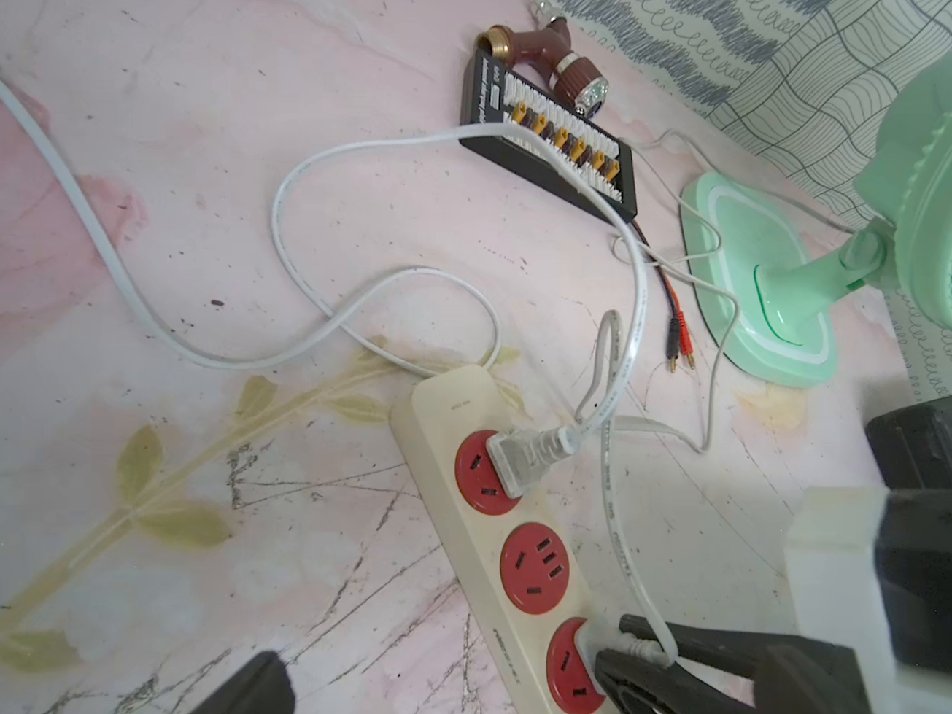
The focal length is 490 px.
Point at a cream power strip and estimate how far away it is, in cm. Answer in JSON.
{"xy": [527, 591], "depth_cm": 21.7}
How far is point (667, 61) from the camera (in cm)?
51.8
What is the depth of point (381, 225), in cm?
27.0
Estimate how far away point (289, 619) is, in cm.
19.1
